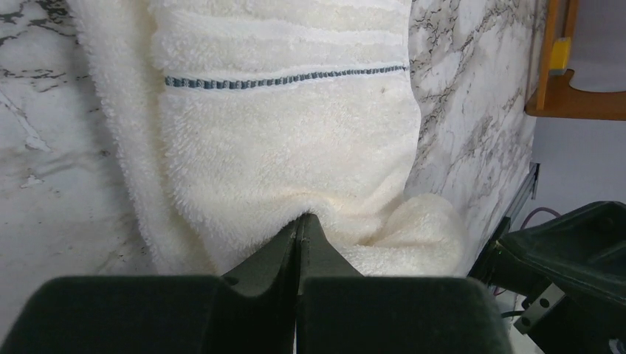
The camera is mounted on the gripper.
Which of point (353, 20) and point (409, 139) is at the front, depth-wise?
point (353, 20)
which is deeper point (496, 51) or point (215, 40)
point (496, 51)
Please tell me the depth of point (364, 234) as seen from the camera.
16.8 centimetres
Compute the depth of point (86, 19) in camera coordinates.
8.0 centimetres
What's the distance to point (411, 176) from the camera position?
24.6 centimetres
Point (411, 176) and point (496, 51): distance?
20.8 centimetres
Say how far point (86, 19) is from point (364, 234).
13.9 centimetres
